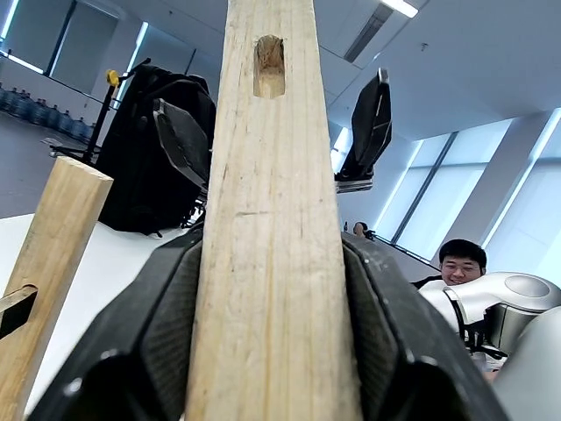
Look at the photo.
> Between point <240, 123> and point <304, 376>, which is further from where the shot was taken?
Point <240, 123>
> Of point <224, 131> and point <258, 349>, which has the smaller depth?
Point <258, 349>
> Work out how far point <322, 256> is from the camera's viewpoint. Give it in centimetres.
8 centimetres
